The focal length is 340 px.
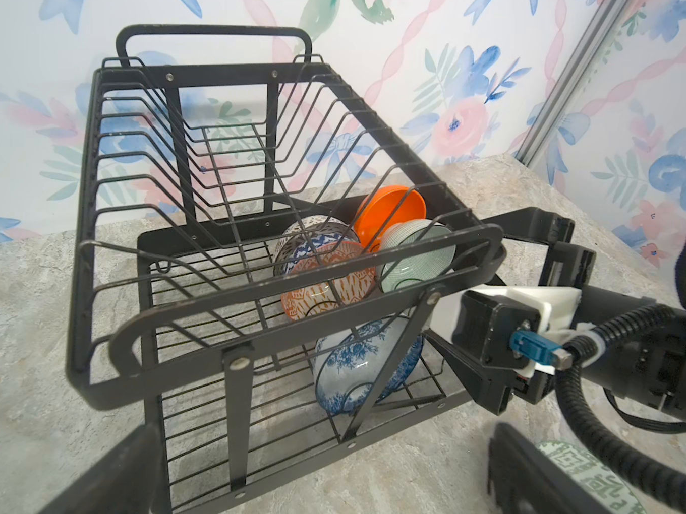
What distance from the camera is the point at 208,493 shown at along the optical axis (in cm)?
29.3

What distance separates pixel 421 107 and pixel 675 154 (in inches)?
17.69

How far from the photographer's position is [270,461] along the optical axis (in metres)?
0.327

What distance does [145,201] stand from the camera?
1.608 feet

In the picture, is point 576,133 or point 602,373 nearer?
point 602,373

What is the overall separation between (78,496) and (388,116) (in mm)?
616

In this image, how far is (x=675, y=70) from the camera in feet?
1.972

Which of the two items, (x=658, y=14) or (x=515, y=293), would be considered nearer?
(x=515, y=293)

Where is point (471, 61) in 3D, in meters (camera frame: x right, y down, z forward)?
(0.227, -0.325, 0.606)

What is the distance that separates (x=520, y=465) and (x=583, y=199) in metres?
0.860

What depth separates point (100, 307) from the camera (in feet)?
1.290

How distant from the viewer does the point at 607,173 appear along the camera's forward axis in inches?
28.45

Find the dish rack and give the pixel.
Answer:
[209, 32]

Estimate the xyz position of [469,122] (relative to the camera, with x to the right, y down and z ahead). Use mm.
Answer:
(258, -259, 706)

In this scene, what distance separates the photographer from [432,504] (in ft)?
1.091

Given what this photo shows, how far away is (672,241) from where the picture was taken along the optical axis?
656 millimetres

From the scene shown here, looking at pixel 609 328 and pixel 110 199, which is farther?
pixel 110 199

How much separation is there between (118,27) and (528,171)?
796 mm
